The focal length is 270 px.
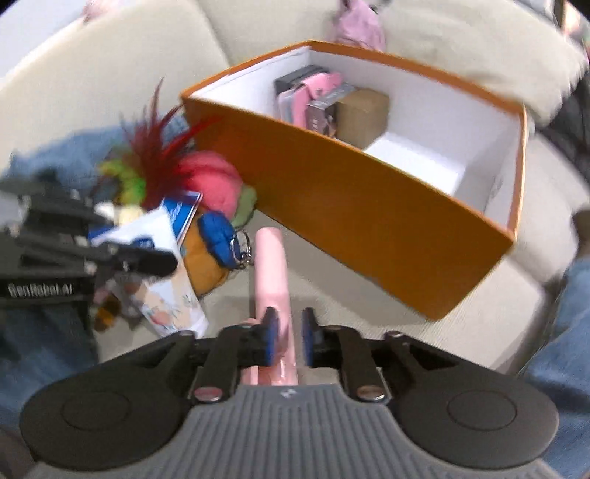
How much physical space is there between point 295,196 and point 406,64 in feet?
0.710

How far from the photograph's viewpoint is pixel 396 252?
176 mm

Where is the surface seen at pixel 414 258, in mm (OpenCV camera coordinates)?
(79, 4, 166)

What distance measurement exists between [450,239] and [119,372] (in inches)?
6.14

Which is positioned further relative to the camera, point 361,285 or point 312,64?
point 312,64

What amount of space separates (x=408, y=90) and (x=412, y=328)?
0.265 metres

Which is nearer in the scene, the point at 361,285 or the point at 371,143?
the point at 361,285

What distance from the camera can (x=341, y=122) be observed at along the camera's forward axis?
0.307 m

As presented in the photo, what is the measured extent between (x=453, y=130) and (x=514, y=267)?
0.560ft

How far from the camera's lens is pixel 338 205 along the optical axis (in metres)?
0.186

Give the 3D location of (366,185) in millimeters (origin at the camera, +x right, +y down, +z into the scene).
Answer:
(44, -39, 155)

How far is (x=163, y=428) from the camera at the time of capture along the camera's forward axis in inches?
1.68

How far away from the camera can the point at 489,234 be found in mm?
110

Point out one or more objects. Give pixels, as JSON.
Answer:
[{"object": "pink stick", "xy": [271, 273]}]

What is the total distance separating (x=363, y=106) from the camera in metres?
0.282

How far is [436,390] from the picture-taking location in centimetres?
5.4

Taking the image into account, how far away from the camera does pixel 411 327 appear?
7.89 inches

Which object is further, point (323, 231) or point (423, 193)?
point (323, 231)
